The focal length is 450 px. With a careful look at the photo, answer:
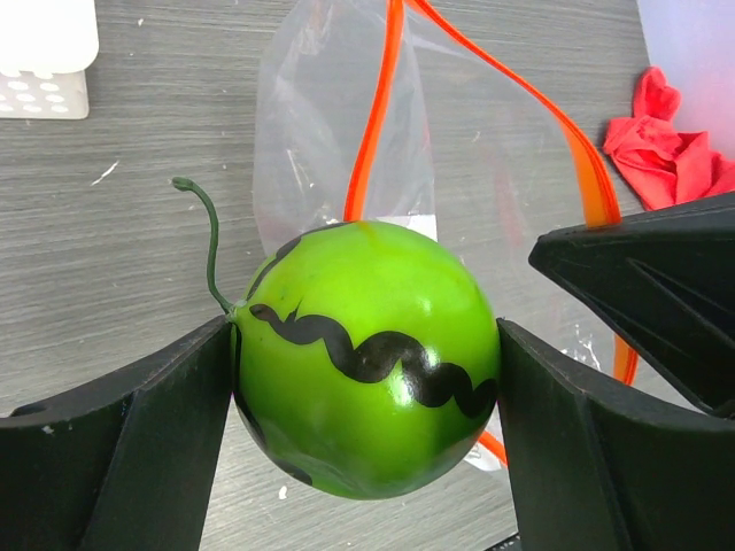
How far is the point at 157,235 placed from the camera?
328mm

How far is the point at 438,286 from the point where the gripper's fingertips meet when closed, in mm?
43

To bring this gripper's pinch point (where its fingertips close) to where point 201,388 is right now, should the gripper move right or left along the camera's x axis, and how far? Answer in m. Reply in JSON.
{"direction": "left", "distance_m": 0.040}

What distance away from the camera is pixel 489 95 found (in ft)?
1.579

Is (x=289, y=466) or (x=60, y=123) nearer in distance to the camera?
(x=289, y=466)

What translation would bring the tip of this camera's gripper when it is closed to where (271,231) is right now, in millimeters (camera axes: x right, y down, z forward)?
(-75, -54, 214)

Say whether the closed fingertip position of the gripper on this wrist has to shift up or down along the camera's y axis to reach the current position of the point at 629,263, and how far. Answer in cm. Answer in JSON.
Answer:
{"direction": "up", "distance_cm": 2.2}

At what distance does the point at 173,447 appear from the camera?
0.323ft

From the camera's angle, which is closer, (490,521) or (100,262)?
(100,262)

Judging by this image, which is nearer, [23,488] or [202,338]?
[23,488]

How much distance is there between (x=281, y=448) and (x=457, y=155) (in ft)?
1.295

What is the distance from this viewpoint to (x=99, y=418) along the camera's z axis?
0.071 metres

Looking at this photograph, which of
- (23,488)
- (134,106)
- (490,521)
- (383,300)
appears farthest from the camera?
(490,521)

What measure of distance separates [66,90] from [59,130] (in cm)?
5.2

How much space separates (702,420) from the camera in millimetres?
67

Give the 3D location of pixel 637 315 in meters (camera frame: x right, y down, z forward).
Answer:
(0.094, 0.013, 0.156)

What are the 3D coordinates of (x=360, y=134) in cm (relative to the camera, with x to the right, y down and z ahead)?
(-0.7, -12.9, 40.6)

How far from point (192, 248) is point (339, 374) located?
26.9cm

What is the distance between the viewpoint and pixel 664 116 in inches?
22.60

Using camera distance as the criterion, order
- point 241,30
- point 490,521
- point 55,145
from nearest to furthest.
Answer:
1. point 55,145
2. point 241,30
3. point 490,521

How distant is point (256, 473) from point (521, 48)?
20.25 inches

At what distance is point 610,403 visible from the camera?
7.9 cm

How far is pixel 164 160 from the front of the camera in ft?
1.102

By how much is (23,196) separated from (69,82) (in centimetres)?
8.9

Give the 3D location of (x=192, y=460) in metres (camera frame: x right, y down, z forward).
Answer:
(-0.043, 0.045, 0.109)

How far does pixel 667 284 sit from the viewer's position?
0.144m

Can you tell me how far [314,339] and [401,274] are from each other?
2.7cm
